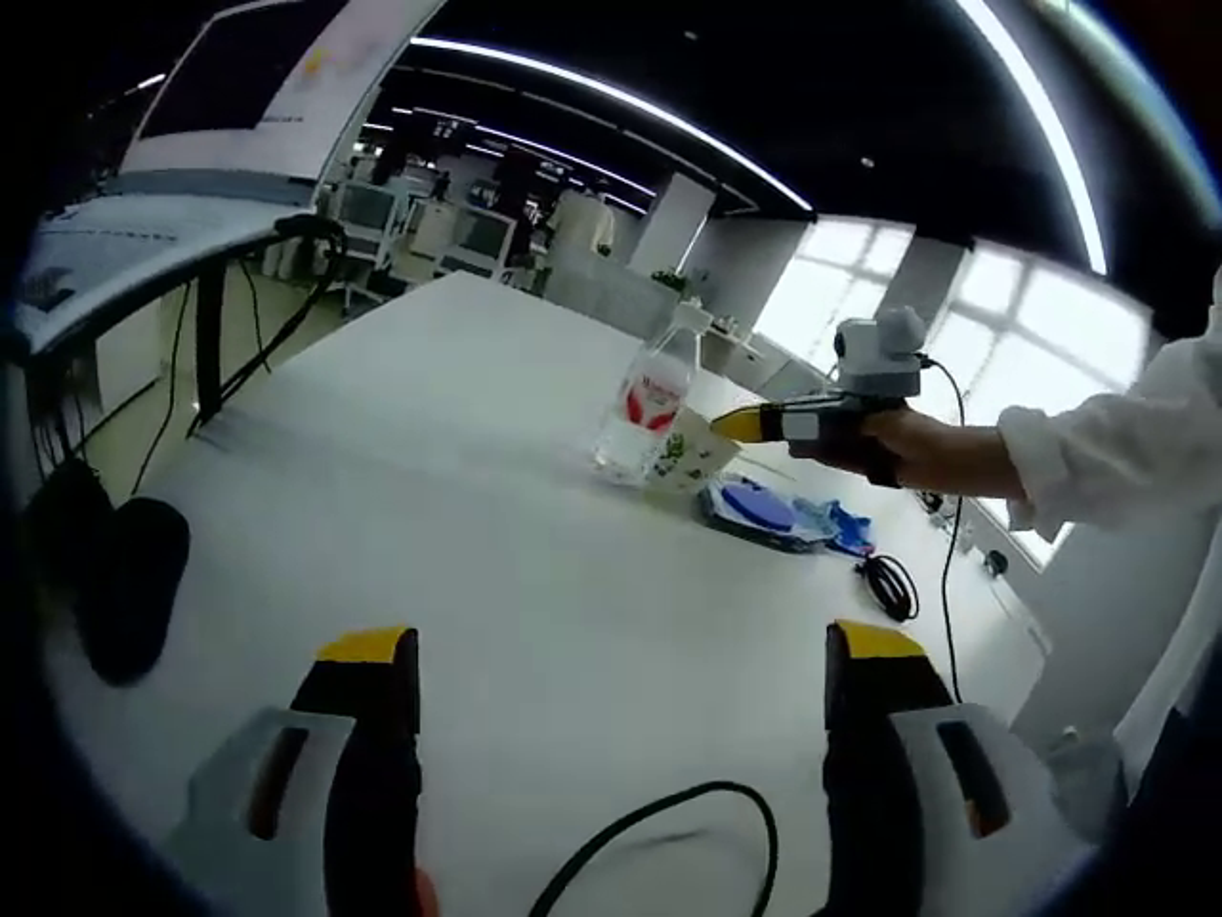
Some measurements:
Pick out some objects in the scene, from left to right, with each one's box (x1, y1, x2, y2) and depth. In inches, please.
1. clear plastic bottle: [594, 304, 710, 485]; 13.0 in
2. green potted plant: [651, 269, 691, 298]; 142.4 in
3. blue plastic package: [792, 497, 874, 558]; 20.7 in
4. coiled black cable: [853, 554, 920, 623]; 18.1 in

